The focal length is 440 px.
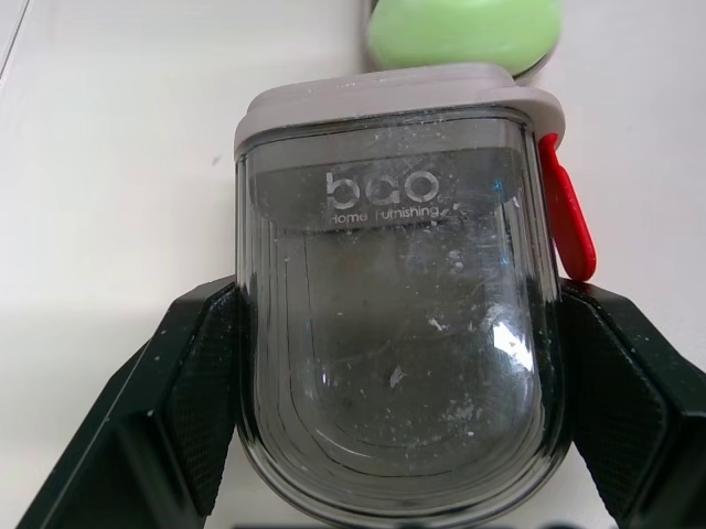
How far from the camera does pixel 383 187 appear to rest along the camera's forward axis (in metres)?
0.083

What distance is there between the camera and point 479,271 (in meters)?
0.078

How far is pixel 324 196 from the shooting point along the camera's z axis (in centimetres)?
8.5

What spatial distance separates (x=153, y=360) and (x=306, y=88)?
0.200 feet

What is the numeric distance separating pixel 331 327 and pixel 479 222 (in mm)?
33

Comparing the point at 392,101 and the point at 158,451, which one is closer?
the point at 158,451

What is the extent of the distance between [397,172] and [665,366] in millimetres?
53

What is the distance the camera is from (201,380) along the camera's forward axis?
7.2 cm

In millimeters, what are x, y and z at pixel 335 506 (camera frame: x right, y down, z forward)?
(-3, 42, 75)

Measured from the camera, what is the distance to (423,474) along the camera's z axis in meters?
0.074

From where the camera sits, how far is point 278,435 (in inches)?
3.11

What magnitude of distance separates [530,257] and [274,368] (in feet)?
0.170

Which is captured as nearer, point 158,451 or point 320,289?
point 158,451

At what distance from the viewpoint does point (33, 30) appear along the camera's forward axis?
169mm

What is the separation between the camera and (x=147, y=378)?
0.201ft

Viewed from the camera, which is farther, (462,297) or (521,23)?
(521,23)

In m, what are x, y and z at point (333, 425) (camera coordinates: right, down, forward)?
(-0.004, 0.029, 0.077)

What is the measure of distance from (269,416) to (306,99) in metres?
0.063

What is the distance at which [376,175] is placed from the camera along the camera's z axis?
84 mm

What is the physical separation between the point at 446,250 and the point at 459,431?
3.2 centimetres

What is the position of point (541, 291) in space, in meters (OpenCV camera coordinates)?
(0.034, 0.005, 0.080)
